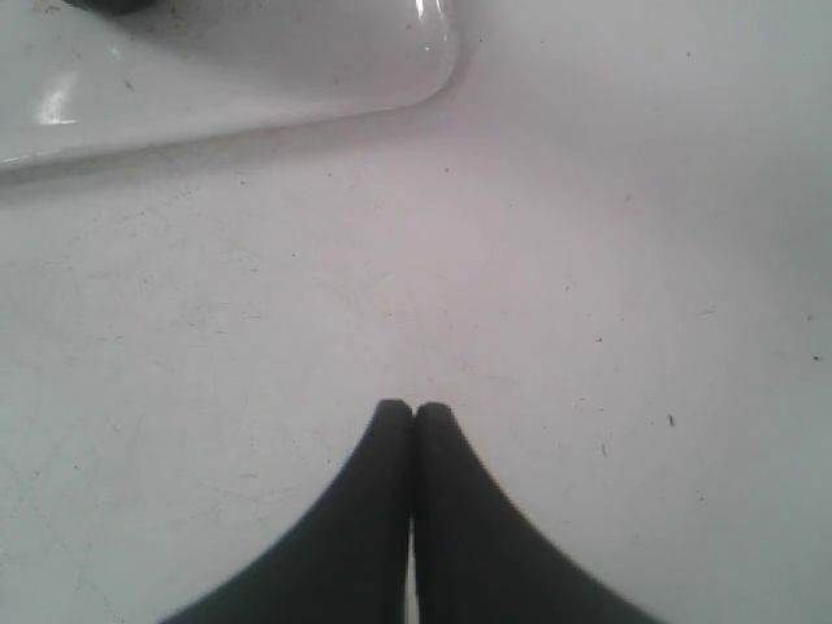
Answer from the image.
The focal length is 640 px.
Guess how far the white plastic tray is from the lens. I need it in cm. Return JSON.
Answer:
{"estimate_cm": 30.2}
